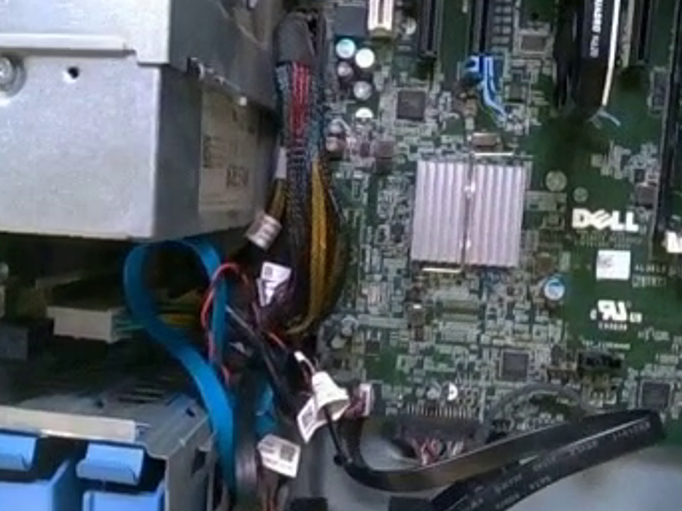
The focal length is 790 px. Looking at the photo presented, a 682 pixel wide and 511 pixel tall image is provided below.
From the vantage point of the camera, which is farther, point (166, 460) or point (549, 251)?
point (549, 251)

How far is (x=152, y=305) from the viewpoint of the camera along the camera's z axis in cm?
27.5

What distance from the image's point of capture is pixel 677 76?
311 millimetres

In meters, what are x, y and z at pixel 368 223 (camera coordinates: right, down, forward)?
(0.011, -0.013, 0.333)

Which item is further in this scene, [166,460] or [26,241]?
[26,241]

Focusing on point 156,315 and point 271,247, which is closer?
point 156,315

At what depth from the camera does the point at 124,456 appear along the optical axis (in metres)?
0.210

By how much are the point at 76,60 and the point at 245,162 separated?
3.98 inches

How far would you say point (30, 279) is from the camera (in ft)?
0.799

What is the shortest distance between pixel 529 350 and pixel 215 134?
166 mm

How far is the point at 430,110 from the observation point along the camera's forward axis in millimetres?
327

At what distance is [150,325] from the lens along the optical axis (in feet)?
0.883

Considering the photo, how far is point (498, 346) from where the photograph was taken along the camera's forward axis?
0.333 metres

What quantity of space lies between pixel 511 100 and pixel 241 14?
0.396 feet

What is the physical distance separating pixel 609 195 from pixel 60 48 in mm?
222

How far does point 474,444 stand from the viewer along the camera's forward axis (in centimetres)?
33.5

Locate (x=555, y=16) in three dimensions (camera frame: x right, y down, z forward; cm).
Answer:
(8.3, -9.2, 31.3)
